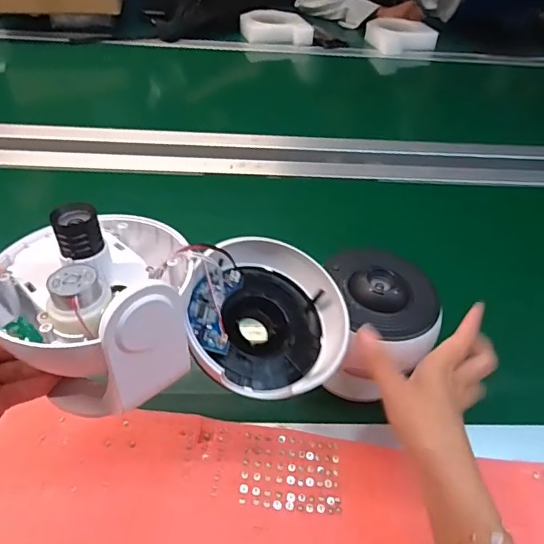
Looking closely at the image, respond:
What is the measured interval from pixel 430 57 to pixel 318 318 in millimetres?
1013

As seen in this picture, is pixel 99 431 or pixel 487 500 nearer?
pixel 487 500

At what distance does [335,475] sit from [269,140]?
54.7 centimetres

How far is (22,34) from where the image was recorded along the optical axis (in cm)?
112.0

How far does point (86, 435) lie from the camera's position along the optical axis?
15.35 inches

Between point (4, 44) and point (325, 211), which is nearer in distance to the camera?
point (325, 211)

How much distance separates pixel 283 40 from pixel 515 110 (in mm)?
637

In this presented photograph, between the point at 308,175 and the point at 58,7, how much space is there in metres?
0.721

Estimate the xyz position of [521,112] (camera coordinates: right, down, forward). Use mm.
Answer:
(653, -417, 1250)

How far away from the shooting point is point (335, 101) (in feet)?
4.925

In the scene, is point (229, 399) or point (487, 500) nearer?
point (487, 500)

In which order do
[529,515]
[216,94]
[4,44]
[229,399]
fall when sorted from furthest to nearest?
[216,94] > [4,44] > [229,399] > [529,515]

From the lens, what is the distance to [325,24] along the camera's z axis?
1.326 m

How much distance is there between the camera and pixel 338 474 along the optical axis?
380mm

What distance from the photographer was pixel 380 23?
115.9cm

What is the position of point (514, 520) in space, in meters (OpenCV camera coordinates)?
(0.188, 0.193, 0.371)

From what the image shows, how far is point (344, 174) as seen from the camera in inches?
29.41

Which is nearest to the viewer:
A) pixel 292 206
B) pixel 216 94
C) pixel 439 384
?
pixel 439 384

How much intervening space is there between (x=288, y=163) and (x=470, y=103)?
778 mm

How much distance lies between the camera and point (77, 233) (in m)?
0.254

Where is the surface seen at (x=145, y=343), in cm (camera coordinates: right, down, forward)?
(-6.7, 3.8, 25.2)

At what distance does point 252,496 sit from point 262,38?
1040 mm

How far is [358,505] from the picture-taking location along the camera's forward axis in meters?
0.363
